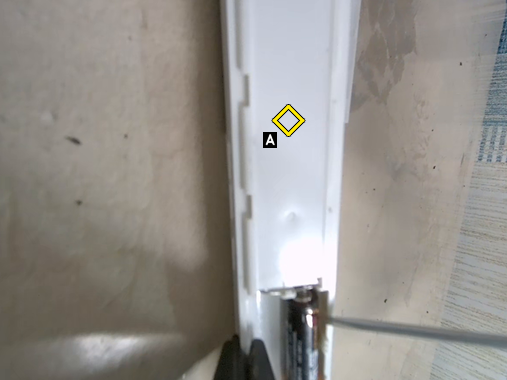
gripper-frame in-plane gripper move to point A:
1.3cm to the right / 6.8cm up
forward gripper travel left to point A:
1.7cm
